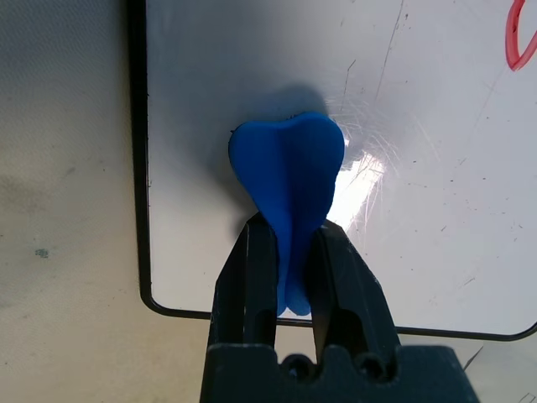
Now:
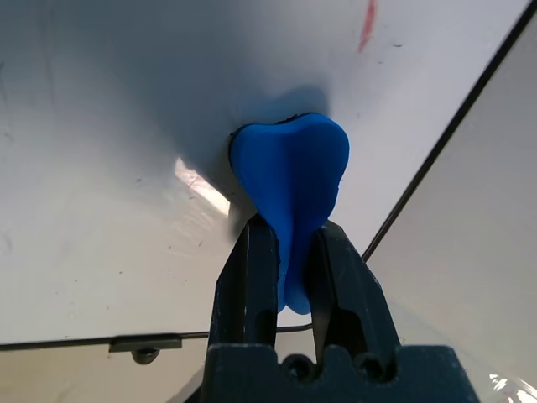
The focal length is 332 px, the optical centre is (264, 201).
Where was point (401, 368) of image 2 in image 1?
on the gripper
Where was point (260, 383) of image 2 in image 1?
on the gripper
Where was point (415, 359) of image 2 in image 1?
on the gripper
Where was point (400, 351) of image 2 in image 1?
on the gripper
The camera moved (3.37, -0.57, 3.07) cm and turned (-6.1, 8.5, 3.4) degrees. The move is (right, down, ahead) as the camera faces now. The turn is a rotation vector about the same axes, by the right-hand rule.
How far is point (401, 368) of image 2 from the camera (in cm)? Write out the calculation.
Match in image 1: it moves with the camera, so can't triangulate
Depth ~ 6.2 cm
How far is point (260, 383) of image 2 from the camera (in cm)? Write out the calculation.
Match in image 1: it moves with the camera, so can't triangulate
Depth ~ 5.8 cm
